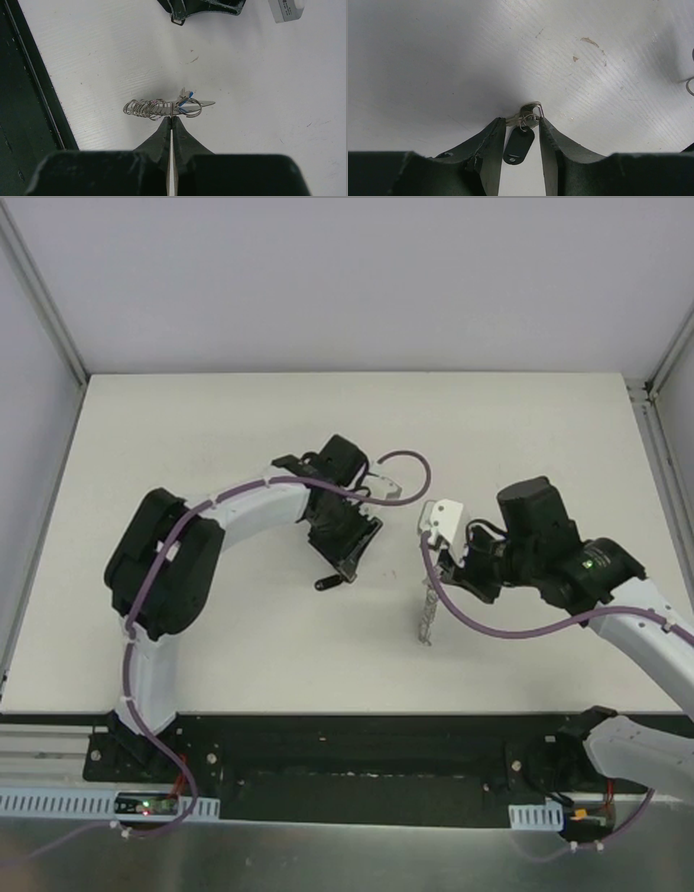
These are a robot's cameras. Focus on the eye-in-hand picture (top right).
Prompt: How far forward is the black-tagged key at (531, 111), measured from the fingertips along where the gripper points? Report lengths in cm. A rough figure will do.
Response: 1

